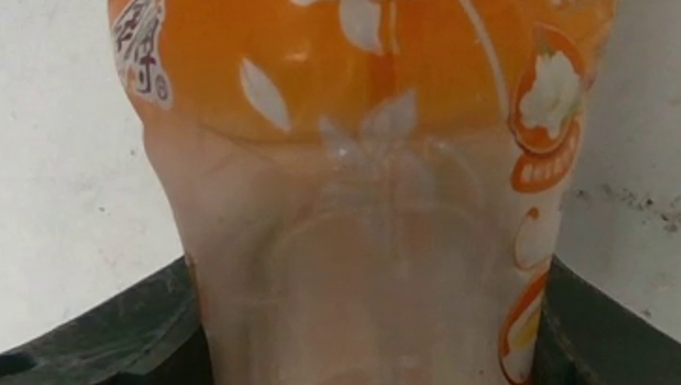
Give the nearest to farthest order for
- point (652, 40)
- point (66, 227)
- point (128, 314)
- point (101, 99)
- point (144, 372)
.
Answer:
point (144, 372)
point (128, 314)
point (652, 40)
point (101, 99)
point (66, 227)

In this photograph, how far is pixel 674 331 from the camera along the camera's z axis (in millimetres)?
147

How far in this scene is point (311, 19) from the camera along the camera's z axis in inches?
2.96

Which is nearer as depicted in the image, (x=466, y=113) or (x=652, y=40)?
(x=466, y=113)

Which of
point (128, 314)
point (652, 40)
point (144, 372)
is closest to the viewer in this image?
point (144, 372)

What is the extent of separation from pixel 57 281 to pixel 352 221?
14.5cm

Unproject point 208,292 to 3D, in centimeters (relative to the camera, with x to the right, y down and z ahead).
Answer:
(-1.4, 1.1, 9.4)

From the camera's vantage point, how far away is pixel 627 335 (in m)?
0.084

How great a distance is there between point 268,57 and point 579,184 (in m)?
0.082

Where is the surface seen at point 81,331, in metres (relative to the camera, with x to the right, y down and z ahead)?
(-0.027, 0.015, 0.091)

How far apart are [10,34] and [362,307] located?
0.414 feet

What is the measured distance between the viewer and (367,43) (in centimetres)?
7.5

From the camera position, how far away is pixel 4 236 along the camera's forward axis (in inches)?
8.21

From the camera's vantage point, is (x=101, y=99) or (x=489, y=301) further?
(x=101, y=99)

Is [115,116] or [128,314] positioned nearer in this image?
[128,314]

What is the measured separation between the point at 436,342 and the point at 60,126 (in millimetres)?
124

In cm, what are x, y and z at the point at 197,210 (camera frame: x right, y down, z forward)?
(-1.5, 0.2, 8.9)

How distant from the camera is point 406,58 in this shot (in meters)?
0.076

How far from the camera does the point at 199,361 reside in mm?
87

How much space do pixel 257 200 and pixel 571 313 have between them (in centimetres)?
3.7

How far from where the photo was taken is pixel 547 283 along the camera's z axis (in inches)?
3.83

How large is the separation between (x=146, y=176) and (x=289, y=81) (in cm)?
11.1

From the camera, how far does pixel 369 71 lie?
76 mm
